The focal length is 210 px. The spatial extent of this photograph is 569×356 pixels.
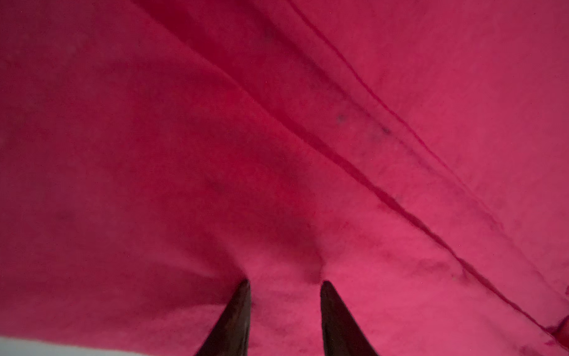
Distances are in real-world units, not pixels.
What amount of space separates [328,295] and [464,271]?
0.097 meters

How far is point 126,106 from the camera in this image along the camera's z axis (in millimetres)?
63

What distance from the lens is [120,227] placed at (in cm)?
7.4

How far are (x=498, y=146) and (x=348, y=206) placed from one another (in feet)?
0.254

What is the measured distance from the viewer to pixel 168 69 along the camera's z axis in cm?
6.2

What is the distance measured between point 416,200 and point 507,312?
13.3 cm

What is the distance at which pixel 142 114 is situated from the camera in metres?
0.064

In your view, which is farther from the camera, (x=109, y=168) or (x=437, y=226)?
(x=437, y=226)

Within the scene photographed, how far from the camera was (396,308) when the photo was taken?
123 mm

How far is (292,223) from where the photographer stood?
0.090 meters

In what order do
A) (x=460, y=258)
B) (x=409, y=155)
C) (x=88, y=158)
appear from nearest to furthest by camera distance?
1. (x=88, y=158)
2. (x=409, y=155)
3. (x=460, y=258)

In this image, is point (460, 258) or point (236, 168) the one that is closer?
point (236, 168)

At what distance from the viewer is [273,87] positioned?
70mm

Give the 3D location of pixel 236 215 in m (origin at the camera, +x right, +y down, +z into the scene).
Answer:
(-0.019, 0.014, 0.082)

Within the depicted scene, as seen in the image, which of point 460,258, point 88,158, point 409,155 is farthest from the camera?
point 460,258

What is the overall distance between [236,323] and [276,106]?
0.231 ft

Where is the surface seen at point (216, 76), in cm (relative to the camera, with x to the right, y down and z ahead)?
(-2.1, -3.0, 6.6)

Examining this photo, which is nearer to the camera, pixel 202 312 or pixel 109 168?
pixel 109 168

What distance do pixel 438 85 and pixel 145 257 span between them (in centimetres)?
12.9

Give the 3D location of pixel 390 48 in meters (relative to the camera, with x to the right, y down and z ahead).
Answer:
(0.037, -0.043, 0.073)

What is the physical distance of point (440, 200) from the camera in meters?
0.102

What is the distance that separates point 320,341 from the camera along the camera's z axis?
123 millimetres

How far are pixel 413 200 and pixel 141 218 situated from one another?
0.115m
